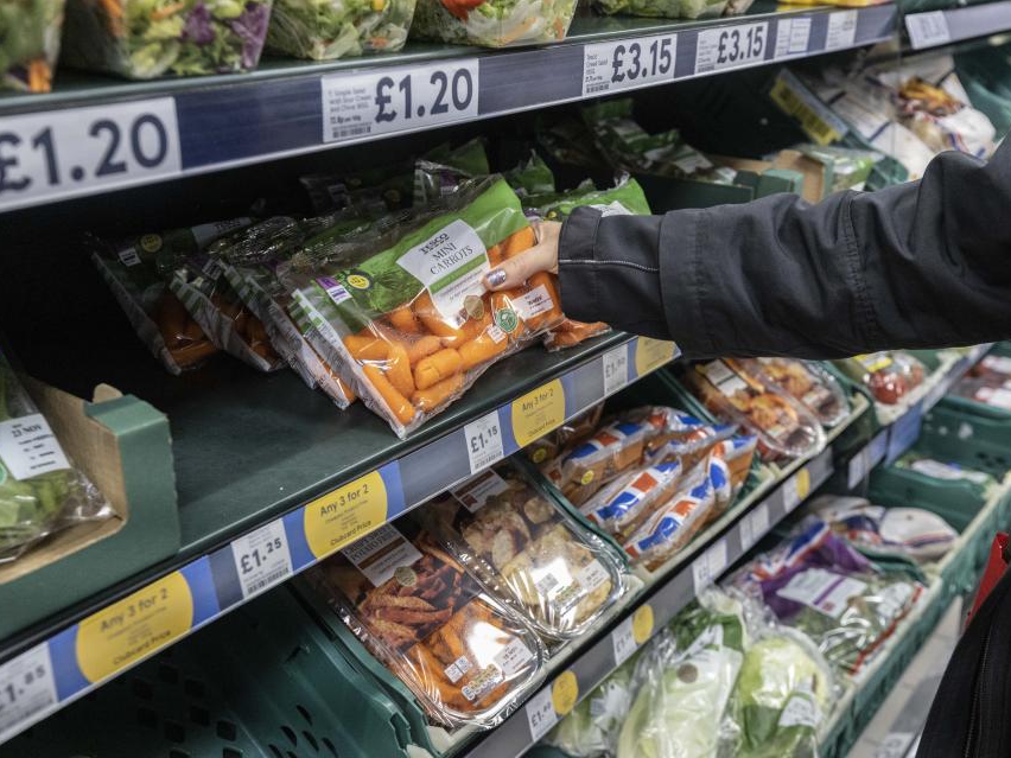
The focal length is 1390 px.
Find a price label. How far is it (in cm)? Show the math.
Location: (399, 100)
Opposite edges: (322, 113), (478, 86)
Span in pixels = √((478 - 322)² + (113 - 86)²) = 158 px
Real span ≈ 12.0 cm
Depth = focal length × real span / span in pixels = 1390 × 12.0 / 158 = 105.6 cm
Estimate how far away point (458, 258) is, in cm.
120.3
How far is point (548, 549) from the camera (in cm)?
134.2
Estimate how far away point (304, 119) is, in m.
1.001
